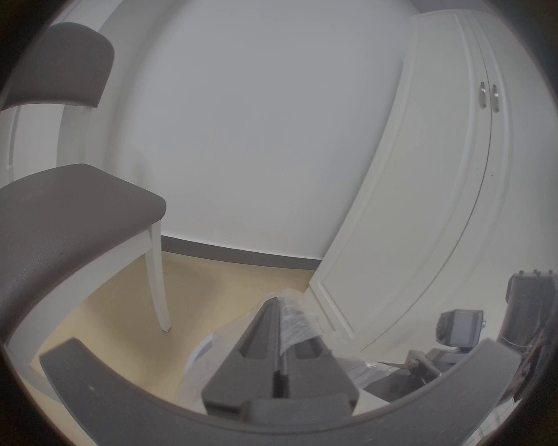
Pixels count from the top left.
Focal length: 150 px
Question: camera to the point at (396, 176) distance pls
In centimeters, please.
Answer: About 41.4 centimetres.

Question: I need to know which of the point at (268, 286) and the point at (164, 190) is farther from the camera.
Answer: The point at (268, 286).

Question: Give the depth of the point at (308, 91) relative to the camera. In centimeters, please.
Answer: About 50.4 centimetres.

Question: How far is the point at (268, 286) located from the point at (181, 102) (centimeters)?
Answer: About 90.2 centimetres.

